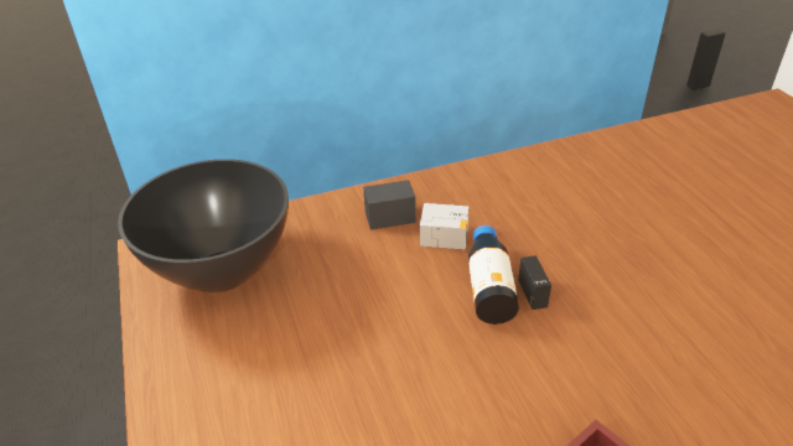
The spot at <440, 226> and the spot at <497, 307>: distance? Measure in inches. 6 inches.
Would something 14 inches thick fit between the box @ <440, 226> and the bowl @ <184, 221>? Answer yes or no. No.
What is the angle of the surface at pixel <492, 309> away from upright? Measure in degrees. 0°.
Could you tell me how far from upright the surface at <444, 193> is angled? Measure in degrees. 90°.
